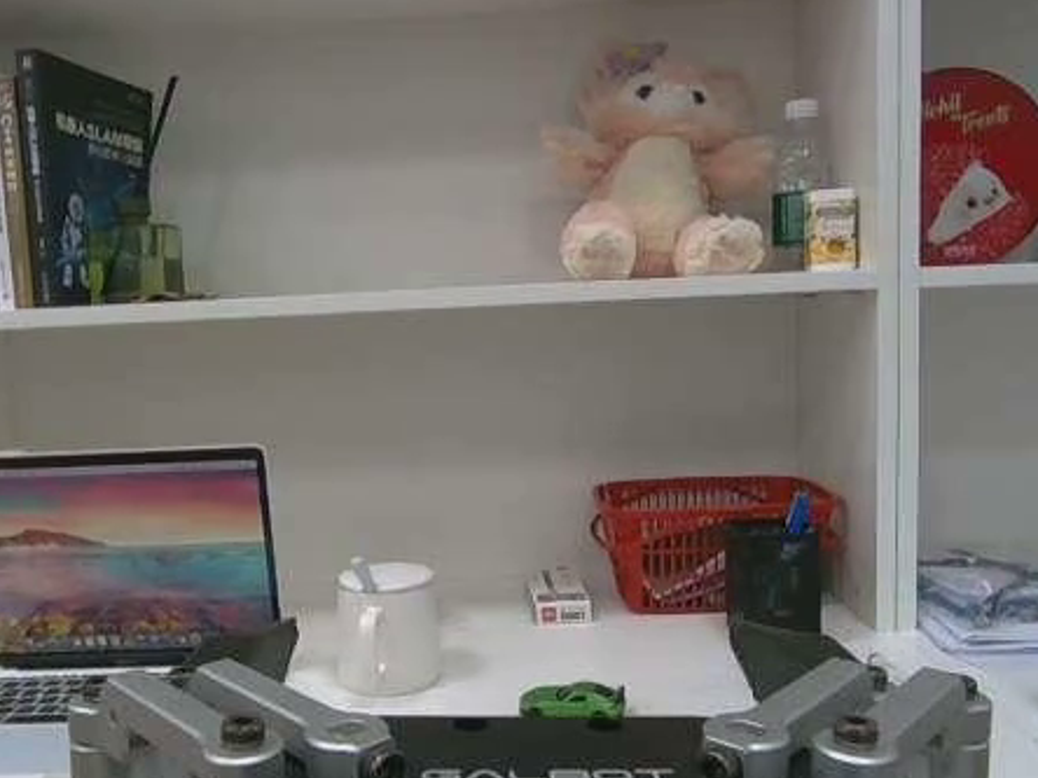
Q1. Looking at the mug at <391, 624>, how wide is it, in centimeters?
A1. 8.4cm

